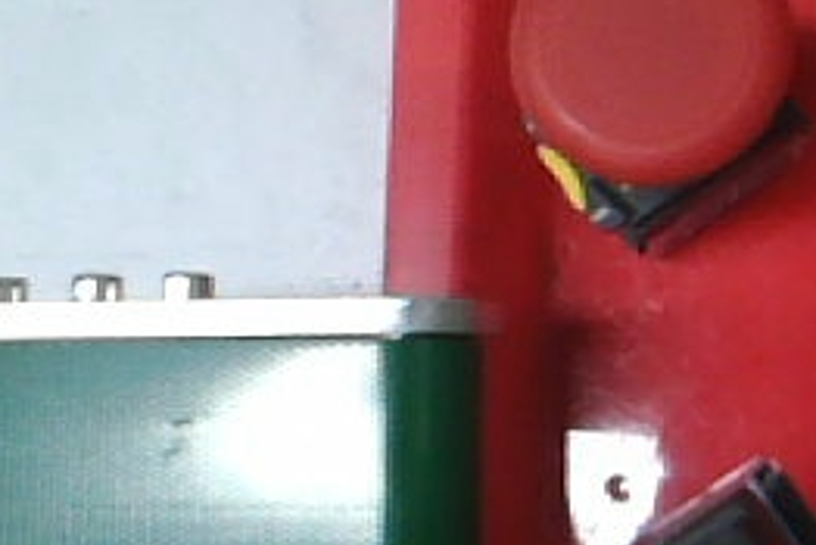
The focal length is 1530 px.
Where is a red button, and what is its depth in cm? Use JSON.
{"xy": [652, 35], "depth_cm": 20.5}
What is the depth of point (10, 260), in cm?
28.9
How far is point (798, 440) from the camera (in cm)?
26.8
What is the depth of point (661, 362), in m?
0.272
